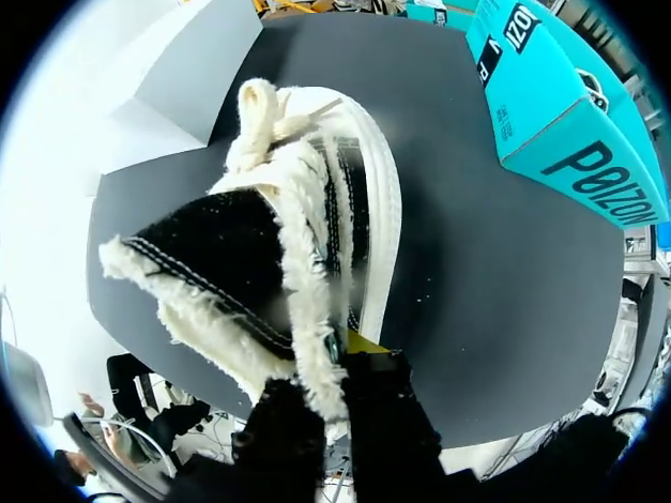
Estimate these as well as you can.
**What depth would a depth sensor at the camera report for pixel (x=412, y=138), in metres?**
approx. 0.212 m

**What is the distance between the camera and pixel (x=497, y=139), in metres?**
approx. 0.191 m

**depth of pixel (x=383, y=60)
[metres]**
approx. 0.219 m

